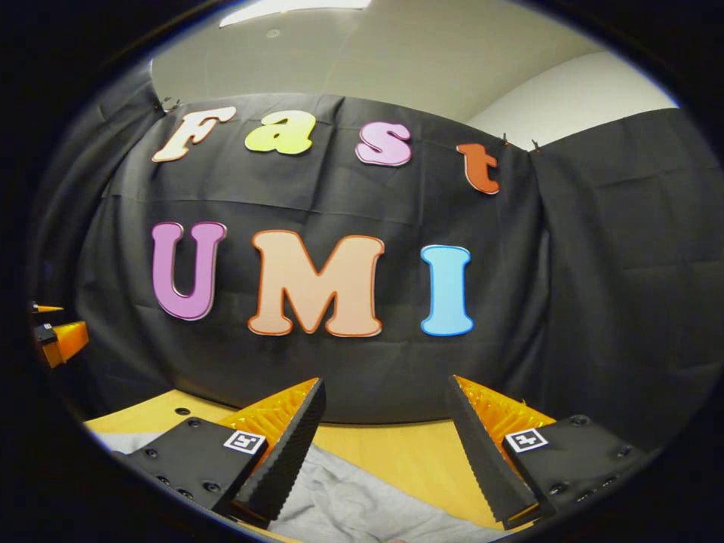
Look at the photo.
the point at x=550, y=378 vs the point at x=565, y=200, which is further away
Answer in a sentence. Answer: My answer is the point at x=565, y=200.
Estimate depth: the point at x=277, y=161. Answer in cm. Answer in a sentence. Answer: The point at x=277, y=161 sits about 67.8 cm away.
From the camera's point of view, is the point at x=241, y=296 more than 40 cm away? Answer: yes
does the point at x=257, y=317 sit further than 50 cm away from the lens Answer: yes
Distance of the point at x=406, y=352 from the lens, in cm? Tell me briefly. Answer: 64.8 cm.
What depth would a depth sensor at the camera report for the point at x=251, y=210, in cm? Answer in a sentence. Answer: Its depth is about 64.6 cm.
